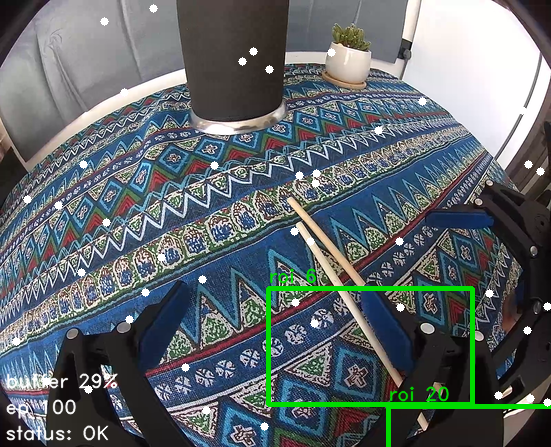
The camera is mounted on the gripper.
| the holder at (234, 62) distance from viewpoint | 141 millimetres |
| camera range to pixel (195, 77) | 157 millimetres |
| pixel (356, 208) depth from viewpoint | 152 millimetres |
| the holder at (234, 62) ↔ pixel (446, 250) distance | 241 millimetres |
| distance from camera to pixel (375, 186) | 166 millimetres |
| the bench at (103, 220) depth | 137 millimetres |
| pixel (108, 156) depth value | 183 millimetres |
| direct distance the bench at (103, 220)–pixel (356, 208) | 207 millimetres |
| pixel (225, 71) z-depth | 146 millimetres |
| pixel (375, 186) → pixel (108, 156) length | 285 millimetres |
